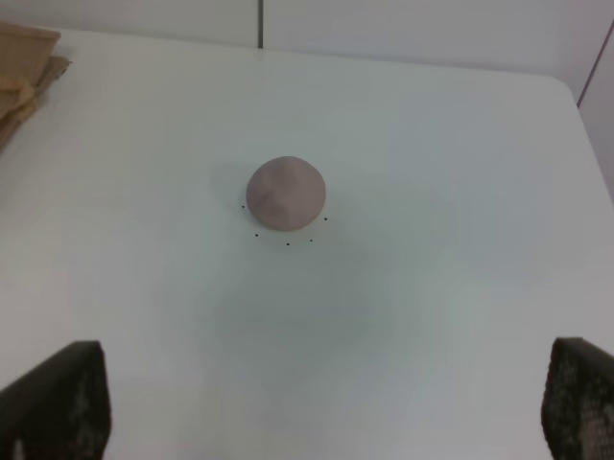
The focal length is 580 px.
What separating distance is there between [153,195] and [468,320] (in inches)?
11.58

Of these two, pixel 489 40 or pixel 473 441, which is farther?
pixel 489 40

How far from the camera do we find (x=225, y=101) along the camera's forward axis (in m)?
0.630

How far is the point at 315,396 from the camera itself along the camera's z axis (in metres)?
0.409

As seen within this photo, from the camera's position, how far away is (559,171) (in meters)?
0.581

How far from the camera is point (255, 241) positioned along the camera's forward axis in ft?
1.640

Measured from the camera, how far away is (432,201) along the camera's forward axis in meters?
0.543

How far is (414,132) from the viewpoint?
61.0cm

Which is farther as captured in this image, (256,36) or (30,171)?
(256,36)

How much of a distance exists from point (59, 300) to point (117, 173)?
0.144 metres

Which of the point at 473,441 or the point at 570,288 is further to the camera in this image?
the point at 570,288

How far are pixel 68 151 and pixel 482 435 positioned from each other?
440 millimetres

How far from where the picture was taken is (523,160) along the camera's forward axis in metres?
0.589

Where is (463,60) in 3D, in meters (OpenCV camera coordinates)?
(0.185, -0.203, 0.703)

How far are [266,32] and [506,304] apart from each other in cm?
42.5

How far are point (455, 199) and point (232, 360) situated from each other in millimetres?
259

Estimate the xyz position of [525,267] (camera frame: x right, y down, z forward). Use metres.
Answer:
(0.182, 0.031, 0.496)

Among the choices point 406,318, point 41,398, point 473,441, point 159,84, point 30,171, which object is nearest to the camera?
point 41,398

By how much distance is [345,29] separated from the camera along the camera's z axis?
2.248 feet

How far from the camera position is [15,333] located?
0.431 m

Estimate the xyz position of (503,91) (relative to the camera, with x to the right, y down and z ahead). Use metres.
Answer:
(0.220, -0.158, 0.668)

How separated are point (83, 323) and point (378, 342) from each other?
220 mm

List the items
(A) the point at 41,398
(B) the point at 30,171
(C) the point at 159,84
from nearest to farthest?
(A) the point at 41,398, (B) the point at 30,171, (C) the point at 159,84
